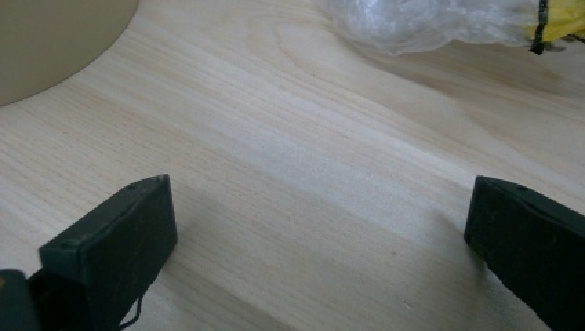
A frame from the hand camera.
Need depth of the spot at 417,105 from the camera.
12.1 centimetres
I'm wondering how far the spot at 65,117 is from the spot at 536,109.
18.8 centimetres
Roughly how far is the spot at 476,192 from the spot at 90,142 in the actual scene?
13.1 centimetres
